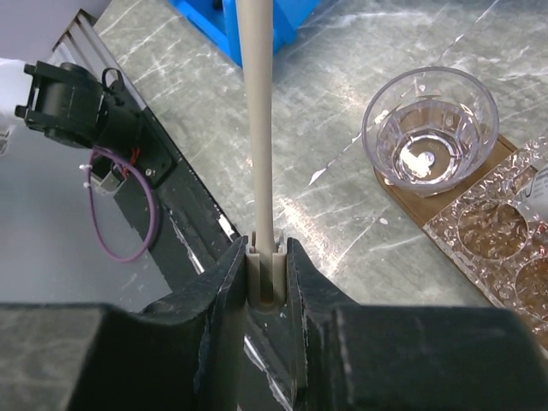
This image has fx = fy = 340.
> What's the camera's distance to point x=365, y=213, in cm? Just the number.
34.5
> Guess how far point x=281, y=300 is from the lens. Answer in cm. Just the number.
12.8
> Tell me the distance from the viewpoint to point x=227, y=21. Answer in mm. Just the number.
334
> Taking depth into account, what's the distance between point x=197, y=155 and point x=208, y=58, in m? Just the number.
0.138
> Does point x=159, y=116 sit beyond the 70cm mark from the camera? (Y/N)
N
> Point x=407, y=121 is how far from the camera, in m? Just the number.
0.283
